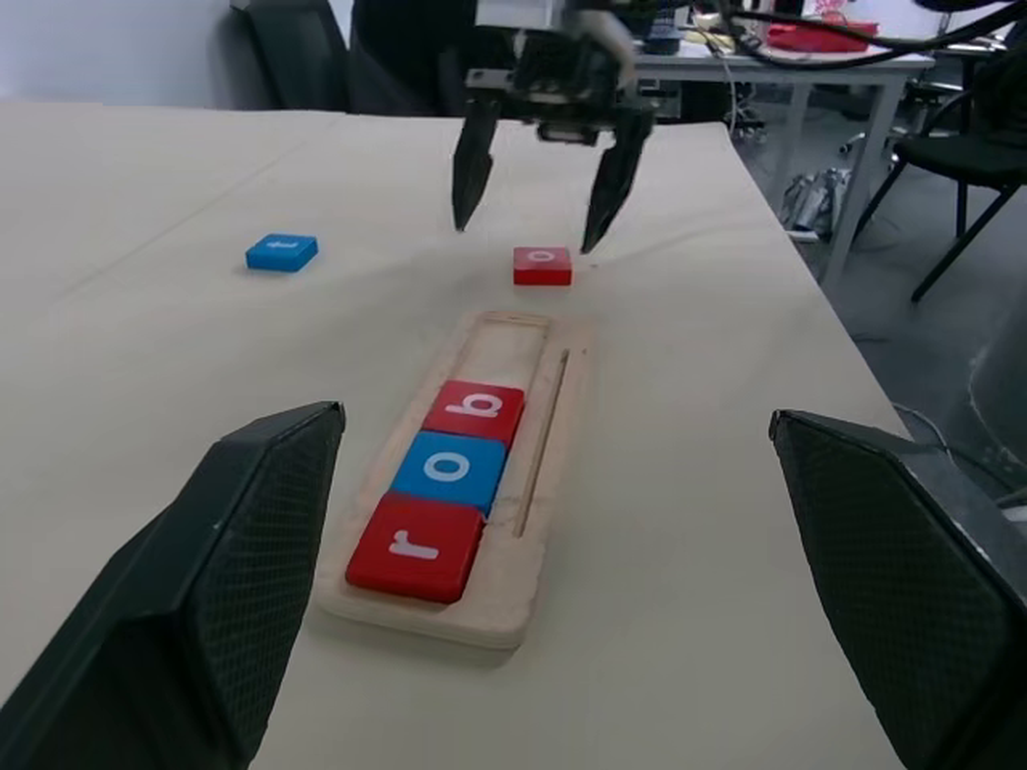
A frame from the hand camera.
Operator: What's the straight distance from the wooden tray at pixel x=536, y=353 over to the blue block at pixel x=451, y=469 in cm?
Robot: 9.3 centimeters
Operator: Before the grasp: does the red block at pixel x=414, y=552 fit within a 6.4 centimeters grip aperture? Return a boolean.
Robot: True
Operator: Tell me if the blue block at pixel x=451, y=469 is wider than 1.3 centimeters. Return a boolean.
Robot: True
